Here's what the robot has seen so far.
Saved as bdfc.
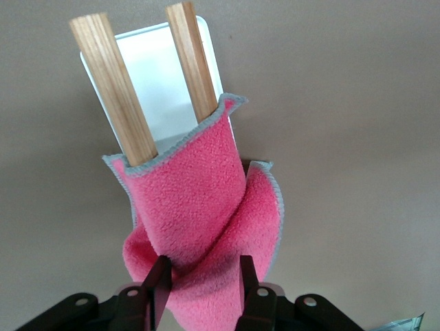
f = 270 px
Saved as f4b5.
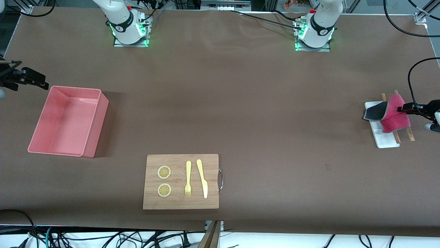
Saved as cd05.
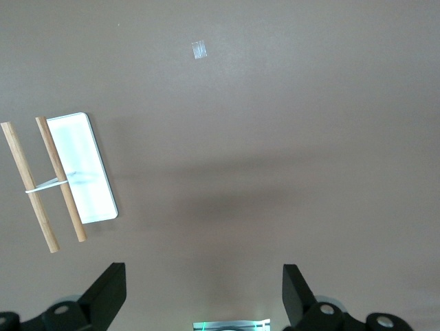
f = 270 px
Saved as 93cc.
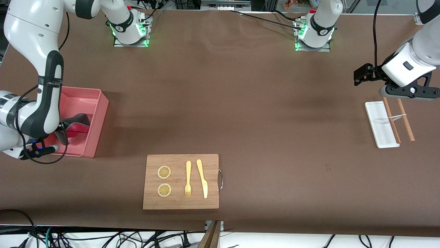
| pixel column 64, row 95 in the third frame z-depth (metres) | 0.547 |
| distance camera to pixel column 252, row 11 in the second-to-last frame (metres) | 0.494 |
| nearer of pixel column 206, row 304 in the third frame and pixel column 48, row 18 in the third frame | pixel column 48, row 18 in the third frame |
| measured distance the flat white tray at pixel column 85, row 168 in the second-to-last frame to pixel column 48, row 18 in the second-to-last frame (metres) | 0.300 |
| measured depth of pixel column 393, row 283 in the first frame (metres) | 0.453 |
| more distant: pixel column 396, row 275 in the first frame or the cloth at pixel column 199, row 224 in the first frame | pixel column 396, row 275 in the first frame |
